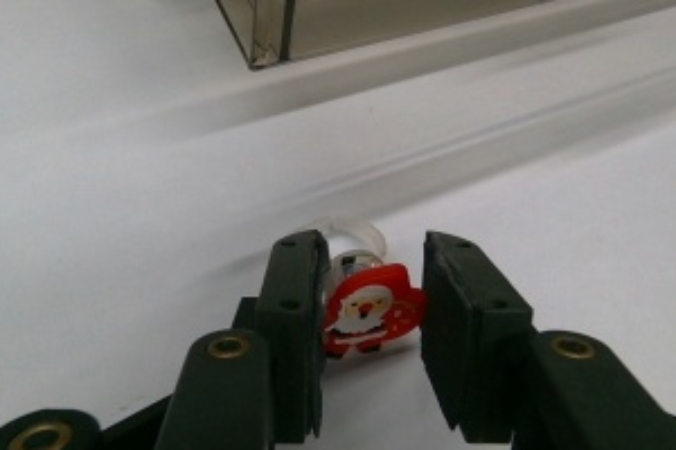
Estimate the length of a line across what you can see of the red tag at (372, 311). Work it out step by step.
Actual size ≈ 1.4 cm
Endpoints: (362, 270), (380, 342)
Apparent size = √((380 - 362)² + (342 - 270)²) = 74 px
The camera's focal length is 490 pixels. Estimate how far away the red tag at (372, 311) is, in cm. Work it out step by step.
Distance from the camera = focal length · actual size / apparent size = 490 · 1.4 / 74 = 9.3 cm
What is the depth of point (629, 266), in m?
0.132
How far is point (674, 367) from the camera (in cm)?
12.2
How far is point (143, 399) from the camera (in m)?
0.101
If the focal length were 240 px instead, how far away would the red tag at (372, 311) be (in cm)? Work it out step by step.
Distance from the camera = focal length · actual size / apparent size = 240 · 1.4 / 74 = 4.5 cm
